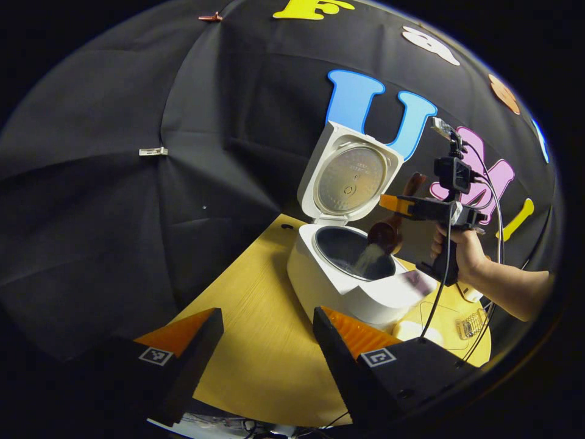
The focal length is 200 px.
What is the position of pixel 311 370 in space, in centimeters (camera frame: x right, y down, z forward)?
(4.4, 29.5, 24.2)

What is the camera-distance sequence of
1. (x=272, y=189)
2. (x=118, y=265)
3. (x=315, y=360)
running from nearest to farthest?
(x=315, y=360)
(x=118, y=265)
(x=272, y=189)

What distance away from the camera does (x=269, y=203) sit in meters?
0.796

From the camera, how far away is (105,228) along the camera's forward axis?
357 mm

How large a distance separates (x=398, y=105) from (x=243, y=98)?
0.477m

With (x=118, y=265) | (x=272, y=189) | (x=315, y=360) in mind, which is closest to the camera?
(x=315, y=360)

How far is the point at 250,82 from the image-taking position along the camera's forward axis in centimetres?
46.7

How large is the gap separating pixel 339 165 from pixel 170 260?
2.233ft

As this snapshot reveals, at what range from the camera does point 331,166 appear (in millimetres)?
387

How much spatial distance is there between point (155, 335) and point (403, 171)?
0.674m

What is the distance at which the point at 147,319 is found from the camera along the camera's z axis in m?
0.548

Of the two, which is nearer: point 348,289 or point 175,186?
point 348,289

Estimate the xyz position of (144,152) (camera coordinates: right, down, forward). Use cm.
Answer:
(-41.2, -22.4, 40.8)

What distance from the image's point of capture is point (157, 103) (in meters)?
0.371

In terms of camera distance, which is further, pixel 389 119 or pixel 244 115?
pixel 244 115

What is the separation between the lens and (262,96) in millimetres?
493

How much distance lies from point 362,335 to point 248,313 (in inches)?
11.84

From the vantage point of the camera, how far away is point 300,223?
0.812 meters

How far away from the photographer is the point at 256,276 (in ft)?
1.461

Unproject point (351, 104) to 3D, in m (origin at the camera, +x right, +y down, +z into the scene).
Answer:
(0.181, -0.371, 0.452)

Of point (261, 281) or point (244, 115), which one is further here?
point (244, 115)

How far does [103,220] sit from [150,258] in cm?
25.6

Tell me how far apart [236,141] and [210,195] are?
246 millimetres
